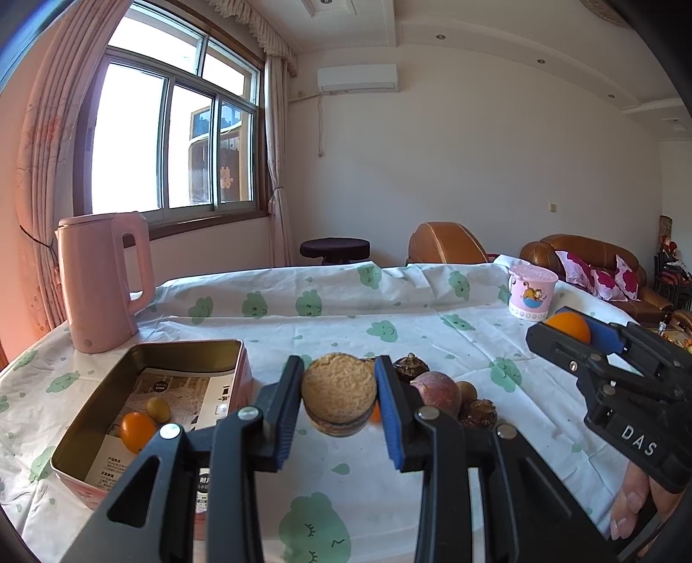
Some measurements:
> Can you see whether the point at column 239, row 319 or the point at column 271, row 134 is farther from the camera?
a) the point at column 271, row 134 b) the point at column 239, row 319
a
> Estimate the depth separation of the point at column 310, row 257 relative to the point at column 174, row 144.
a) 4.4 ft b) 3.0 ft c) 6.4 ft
b
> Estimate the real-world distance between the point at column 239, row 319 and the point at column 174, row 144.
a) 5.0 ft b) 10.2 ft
a
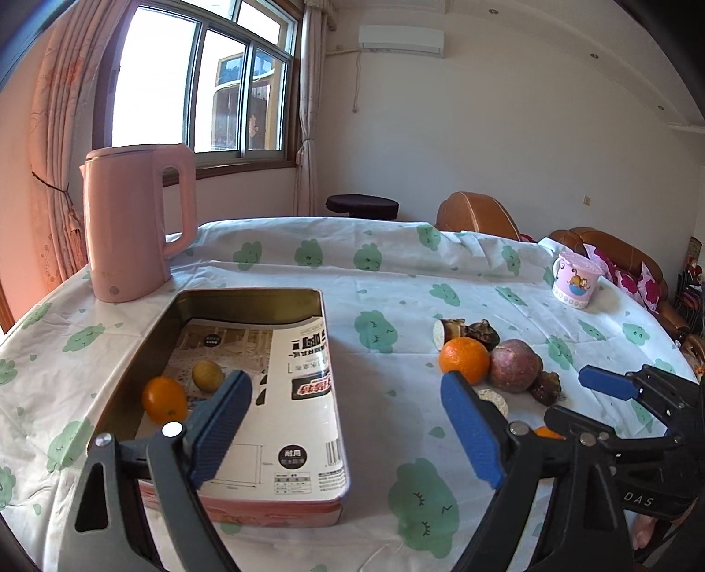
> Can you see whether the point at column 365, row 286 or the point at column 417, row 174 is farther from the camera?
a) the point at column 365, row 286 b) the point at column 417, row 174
b
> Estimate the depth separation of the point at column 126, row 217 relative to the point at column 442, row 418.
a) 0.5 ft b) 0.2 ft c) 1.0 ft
b
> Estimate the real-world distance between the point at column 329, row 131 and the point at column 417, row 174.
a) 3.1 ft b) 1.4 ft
a
